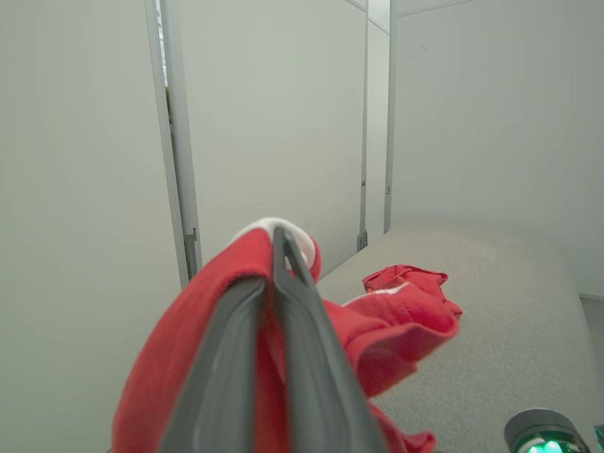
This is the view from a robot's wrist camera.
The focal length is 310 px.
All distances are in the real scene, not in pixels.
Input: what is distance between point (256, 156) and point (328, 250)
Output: 63.3 centimetres
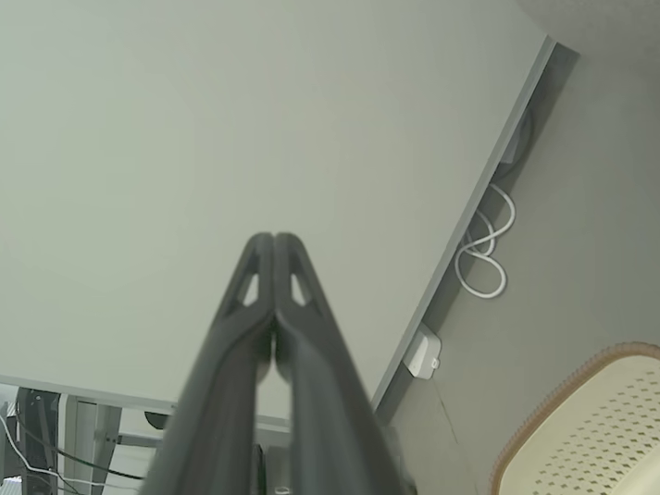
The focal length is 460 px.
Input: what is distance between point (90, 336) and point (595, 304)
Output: 85.7 centimetres
